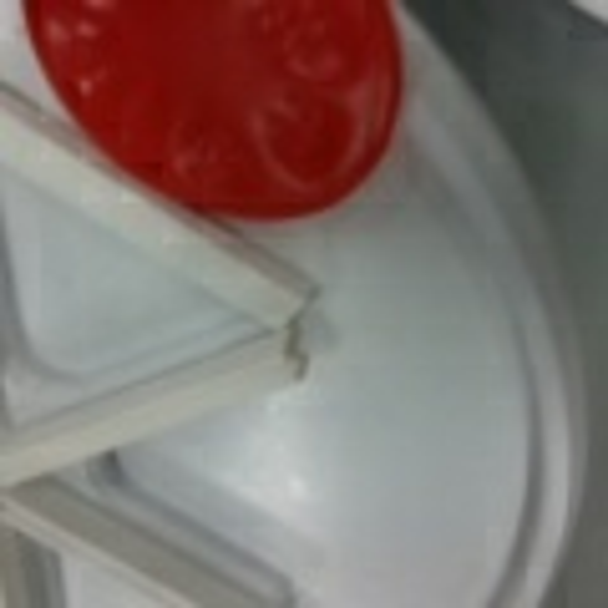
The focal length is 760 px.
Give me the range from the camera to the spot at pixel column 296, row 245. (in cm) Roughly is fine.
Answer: 16
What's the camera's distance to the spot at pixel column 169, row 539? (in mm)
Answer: 196
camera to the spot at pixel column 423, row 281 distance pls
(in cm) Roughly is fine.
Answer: 16
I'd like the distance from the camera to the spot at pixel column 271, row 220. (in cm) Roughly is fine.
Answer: 15
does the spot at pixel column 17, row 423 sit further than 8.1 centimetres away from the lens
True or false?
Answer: true
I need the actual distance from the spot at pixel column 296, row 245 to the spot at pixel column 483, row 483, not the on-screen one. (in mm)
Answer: 69
